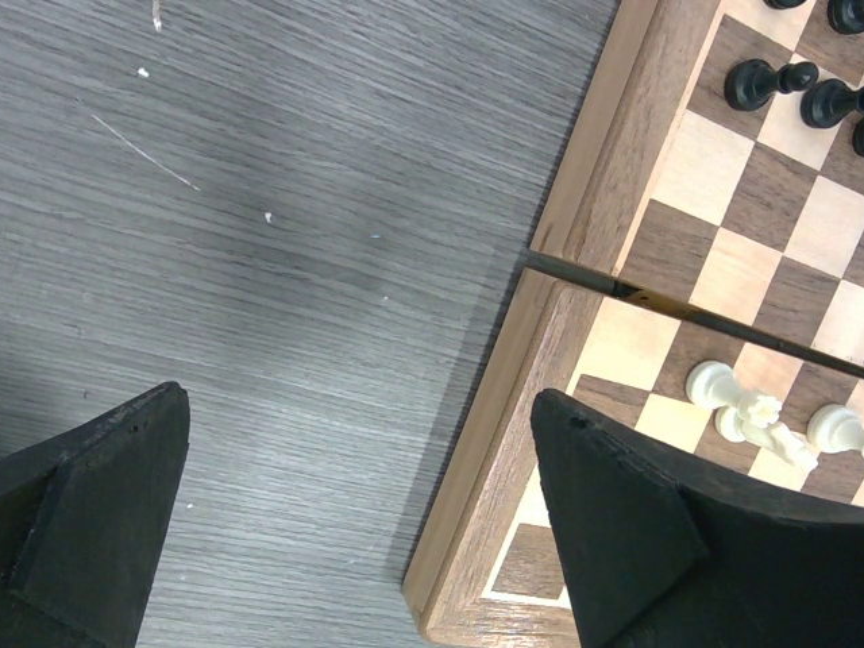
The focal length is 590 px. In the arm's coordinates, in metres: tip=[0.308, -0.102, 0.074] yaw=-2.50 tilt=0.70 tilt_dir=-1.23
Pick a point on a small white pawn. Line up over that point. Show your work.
Small white pawn: pixel (834, 431)
Where the gripper would land: (320, 344)
Error right in the image ≈ 0.193 m
Error up in the image ≈ -0.038 m
Image right, in the arm's axes = (cos(yaw), sin(yaw)) = (cos(-2.50), sin(-2.50)) = (-0.801, -0.598)
Image up, in the arm's axes = (-sin(yaw), cos(yaw)) = (0.598, -0.801)
Move = error right × image right + error up × image up = 0.193 × (-0.801, -0.598) + (-0.038) × (0.598, -0.801) = (-0.177, -0.085) m
Target = tip + move = (0.308, -0.102) + (-0.177, -0.085) = (0.131, -0.187) m
Distance to move = √((-0.177)² + (-0.085)²) = 0.196 m
Lined up before the move (within 0.02 m)? 0.196 ≥ 0.02, so no
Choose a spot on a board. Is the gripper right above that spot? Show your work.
Board: pixel (613, 351)
Where the gripper would land: (320, 344)
Error right in the image ≈ 0.097 m
Error up in the image ≈ -0.002 m
Image right, in the arm's axes = (cos(yaw), sin(yaw)) = (cos(-2.50), sin(-2.50)) = (-0.801, -0.598)
Image up, in the arm's axes = (-sin(yaw), cos(yaw)) = (0.598, -0.801)
Move = error right × image right + error up × image up = 0.097 × (-0.801, -0.598) + (-0.002) × (0.598, -0.801) = (-0.079, -0.056) m
Target = tip + move = (0.308, -0.102) + (-0.079, -0.056) = (0.229, -0.158) m
Distance to move = √((-0.079)² + (-0.056)²) = 0.097 m
Lined up (within 0.02 m)? 0.097 ≥ 0.02, so no
